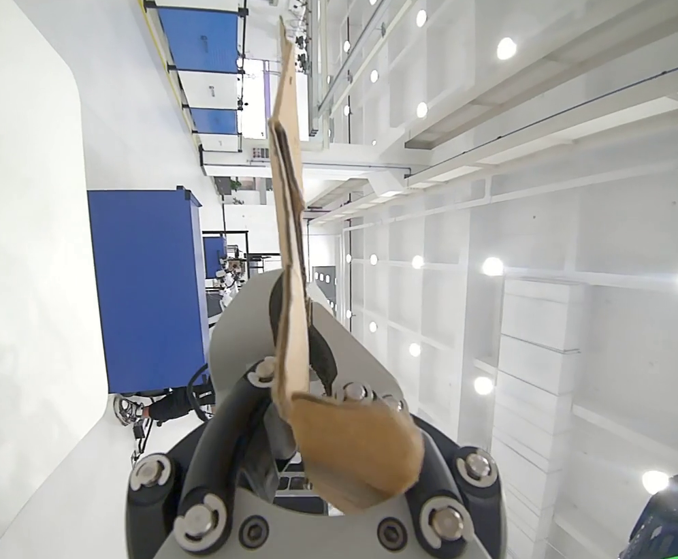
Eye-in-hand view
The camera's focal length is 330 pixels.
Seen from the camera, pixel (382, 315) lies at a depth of 669.4 cm.
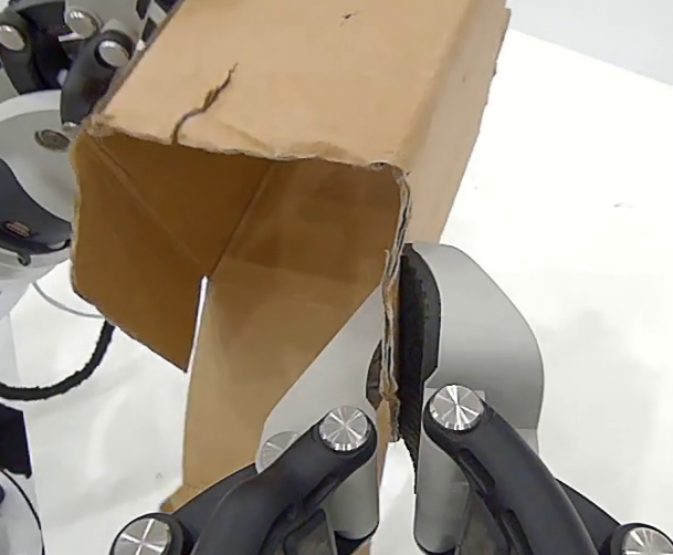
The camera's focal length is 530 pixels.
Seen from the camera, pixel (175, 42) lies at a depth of 13.0 cm.
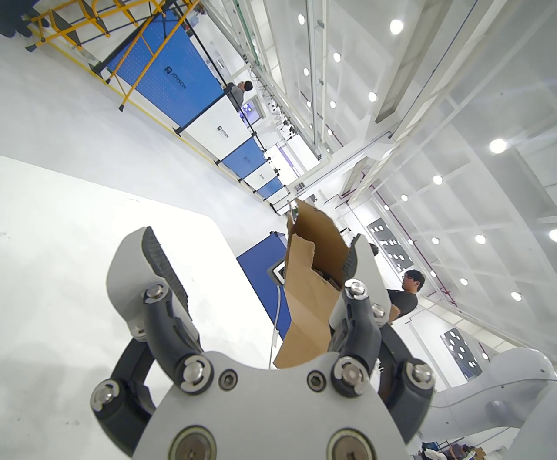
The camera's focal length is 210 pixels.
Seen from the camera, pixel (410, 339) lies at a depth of 609.3 cm.
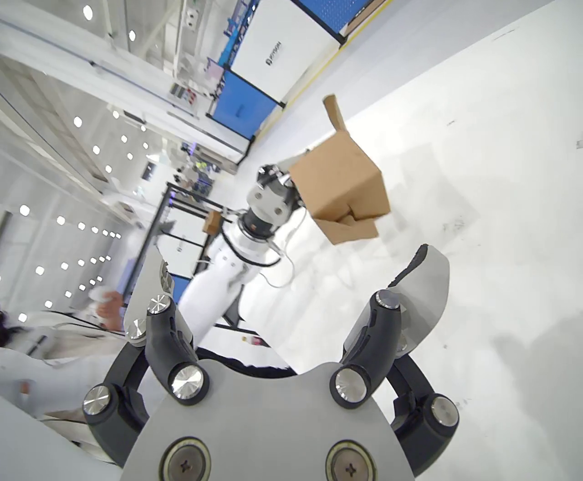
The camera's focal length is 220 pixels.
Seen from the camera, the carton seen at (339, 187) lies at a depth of 23.0 cm.
